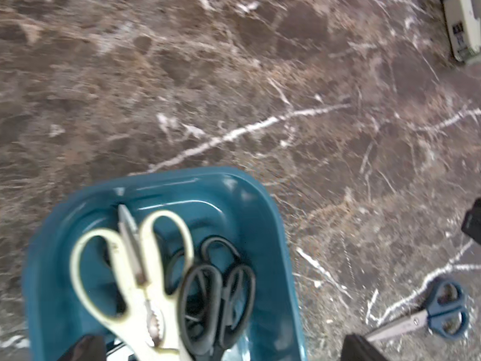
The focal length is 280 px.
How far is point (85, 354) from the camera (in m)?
0.08
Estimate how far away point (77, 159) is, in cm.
22.4
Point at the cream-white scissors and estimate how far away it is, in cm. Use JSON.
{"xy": [136, 262], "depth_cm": 20.6}
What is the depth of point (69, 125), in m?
0.22
